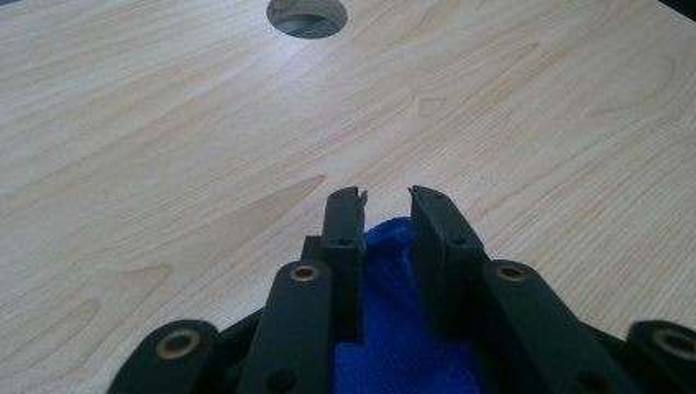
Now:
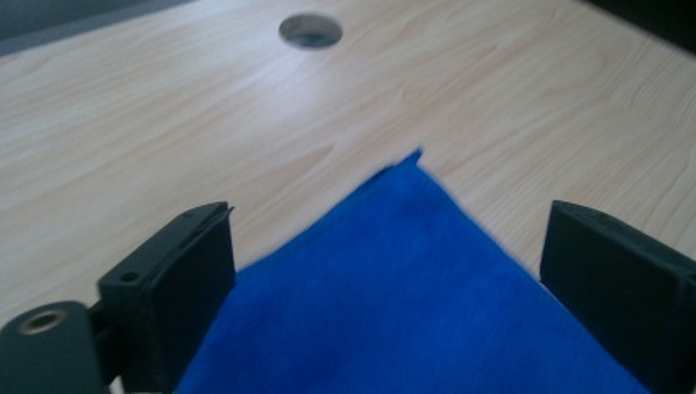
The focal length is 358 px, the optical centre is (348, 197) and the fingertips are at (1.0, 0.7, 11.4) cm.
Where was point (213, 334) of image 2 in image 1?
out of view
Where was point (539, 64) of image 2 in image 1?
[592, 70]
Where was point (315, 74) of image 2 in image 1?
[310, 72]
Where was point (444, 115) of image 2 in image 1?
[472, 135]
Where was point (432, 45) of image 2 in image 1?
[459, 39]
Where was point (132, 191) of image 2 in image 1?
[46, 232]
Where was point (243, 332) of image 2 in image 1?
out of view
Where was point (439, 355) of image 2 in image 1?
out of view
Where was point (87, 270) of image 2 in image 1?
out of view
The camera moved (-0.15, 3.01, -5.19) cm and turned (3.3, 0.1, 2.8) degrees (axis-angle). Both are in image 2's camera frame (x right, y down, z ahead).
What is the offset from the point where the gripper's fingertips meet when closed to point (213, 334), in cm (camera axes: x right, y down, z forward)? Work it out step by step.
Same point in image 1: out of view, so can't triangulate
Depth by eye ≈ 14.7 cm
Right of the camera = (x - centre x) · depth / focal length = (213 - 348) · 14.7 / 358 = -5.5 cm
Down from the camera = (y - centre y) · depth / focal length = (334 - 197) · 14.7 / 358 = 5.6 cm
From the fingertips = (right, down, depth) - fingertips = (-5.5, 5.6, 14.7) - (1.0, 0.7, 11.4) = (-6.5, 4.9, 3.3) cm
Between the fingers? no
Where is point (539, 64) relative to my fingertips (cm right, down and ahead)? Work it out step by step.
Same point in image 1: (592, 70)
Lens distortion: small
With the camera's turn undone = (592, 70) rotated by (-3.3, -0.1, -2.8) degrees = (581, 81)
Disparity in x = 581 - 539 = 42 px
Pixels from centre = 581 - 348 = 233 px
Depth = (focal length · move right - pixels from centre · move ahead) / disparity = (358 · (-0.15) - 233 · (-5.19)) / 42 = (-53.7 - (-1209.27)) / 42 = 1155.57 / 42 = 27.5 cm
Right of the camera ≈ 14.8 cm
Down from the camera ≈ -10.3 cm
From the fingertips = (right, down, depth) - fingertips = (14.8, -10.3, 27.5) - (1.0, 0.7, 11.4) = (13.8, -11.0, 16.1) cm
Between the fingers? no
